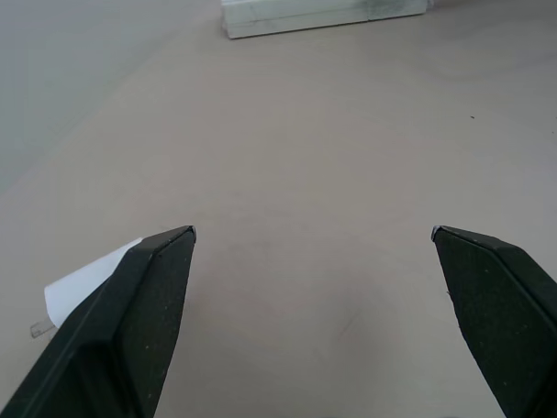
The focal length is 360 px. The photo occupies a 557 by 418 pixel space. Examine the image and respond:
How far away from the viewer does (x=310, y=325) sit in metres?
0.15

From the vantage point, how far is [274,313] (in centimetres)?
15.1

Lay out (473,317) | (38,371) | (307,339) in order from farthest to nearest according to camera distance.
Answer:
1. (307,339)
2. (473,317)
3. (38,371)

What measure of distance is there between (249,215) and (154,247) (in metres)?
0.12

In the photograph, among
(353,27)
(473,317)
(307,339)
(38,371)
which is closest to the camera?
(38,371)

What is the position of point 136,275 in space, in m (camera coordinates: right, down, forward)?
(-0.027, 0.013, 0.068)

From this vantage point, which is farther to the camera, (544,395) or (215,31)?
(215,31)

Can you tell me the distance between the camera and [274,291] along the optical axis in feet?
0.52

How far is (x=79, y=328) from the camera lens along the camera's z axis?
59mm

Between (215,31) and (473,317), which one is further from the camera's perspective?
(215,31)

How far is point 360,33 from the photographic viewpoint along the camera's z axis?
1.022 ft

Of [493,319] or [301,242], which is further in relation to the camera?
[301,242]

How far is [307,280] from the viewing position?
0.16 metres

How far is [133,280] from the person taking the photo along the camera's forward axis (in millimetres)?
66

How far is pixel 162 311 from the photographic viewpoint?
76 millimetres

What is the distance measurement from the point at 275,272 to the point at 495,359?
0.339 feet

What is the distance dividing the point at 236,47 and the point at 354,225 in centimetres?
22.3

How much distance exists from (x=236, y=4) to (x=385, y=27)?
5.13 inches

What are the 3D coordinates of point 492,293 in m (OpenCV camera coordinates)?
(0.044, 0.018, 0.074)

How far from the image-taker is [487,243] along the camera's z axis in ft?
0.26

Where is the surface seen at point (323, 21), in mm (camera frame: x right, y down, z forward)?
(40, -166, 319)

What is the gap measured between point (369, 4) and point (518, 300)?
0.31m
